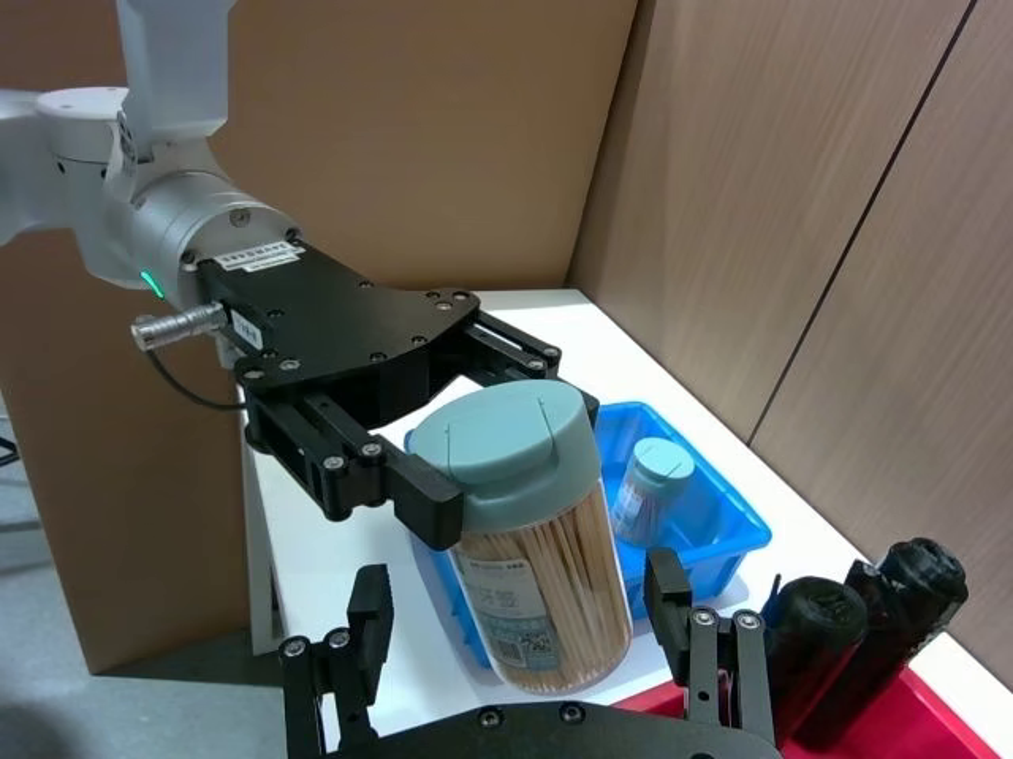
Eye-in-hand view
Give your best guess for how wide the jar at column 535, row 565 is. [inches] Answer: 1.7 inches
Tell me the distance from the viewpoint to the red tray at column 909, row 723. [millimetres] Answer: 375 millimetres
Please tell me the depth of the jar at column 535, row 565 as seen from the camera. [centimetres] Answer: 15.9 centimetres
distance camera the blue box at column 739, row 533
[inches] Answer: 18.9 inches
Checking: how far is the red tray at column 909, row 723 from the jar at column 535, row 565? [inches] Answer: 14.2 inches
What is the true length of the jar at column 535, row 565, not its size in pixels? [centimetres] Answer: 9.0 centimetres
